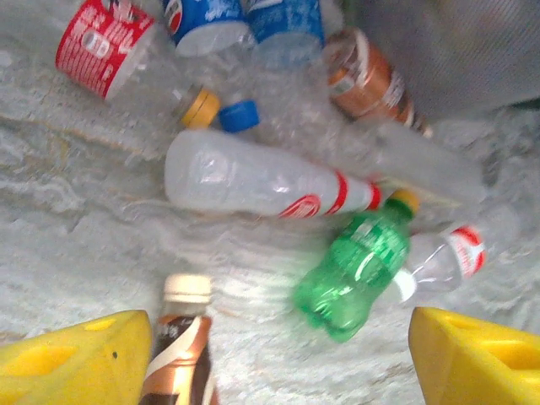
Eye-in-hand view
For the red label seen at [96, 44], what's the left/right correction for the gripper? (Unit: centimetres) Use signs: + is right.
-10.2
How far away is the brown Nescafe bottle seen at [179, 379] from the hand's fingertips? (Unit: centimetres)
14.1
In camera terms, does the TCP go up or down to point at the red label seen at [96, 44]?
up
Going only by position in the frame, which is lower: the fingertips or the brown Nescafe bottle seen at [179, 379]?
the brown Nescafe bottle seen at [179, 379]
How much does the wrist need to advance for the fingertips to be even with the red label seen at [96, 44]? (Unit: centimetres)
13.3
